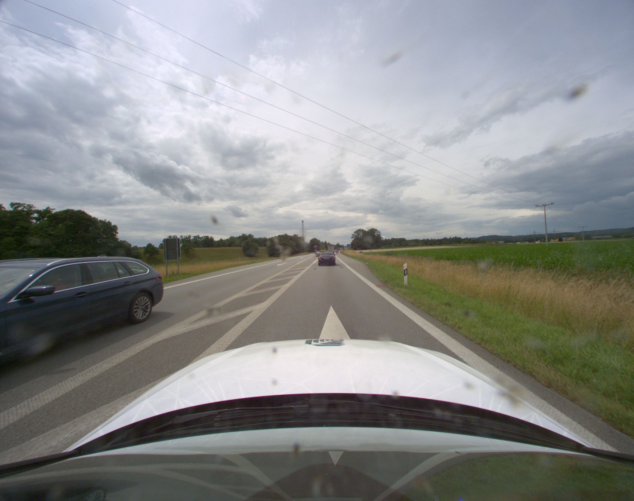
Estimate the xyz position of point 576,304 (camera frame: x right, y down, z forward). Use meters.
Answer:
(6.03, 1.29, 5.60)

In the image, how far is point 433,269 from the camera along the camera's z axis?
15562mm

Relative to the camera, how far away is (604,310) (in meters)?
4.23

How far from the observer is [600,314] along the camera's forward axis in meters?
4.27

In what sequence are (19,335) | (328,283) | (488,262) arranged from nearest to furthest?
(19,335) < (328,283) < (488,262)

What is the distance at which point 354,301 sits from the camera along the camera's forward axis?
271 inches

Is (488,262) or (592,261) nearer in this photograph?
(592,261)

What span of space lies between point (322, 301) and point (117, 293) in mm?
4714

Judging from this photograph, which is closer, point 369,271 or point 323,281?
point 323,281

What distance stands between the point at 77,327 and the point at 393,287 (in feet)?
28.4

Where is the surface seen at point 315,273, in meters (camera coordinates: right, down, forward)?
(-0.38, 1.63, 15.97)

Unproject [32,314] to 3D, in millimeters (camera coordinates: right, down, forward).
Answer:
(-4029, 893, 3302)

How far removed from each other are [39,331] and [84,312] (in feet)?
2.11

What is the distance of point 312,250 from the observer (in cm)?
6171

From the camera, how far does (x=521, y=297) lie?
621 cm

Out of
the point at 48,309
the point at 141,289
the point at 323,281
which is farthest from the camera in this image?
the point at 323,281

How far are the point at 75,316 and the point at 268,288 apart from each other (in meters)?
6.17

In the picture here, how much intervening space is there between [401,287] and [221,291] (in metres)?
6.90

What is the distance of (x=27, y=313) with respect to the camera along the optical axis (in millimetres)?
3254

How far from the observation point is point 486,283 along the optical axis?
792 cm

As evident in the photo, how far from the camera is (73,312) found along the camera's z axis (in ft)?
12.6

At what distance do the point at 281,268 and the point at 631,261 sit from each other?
67.8 feet

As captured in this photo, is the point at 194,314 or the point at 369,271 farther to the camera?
the point at 369,271
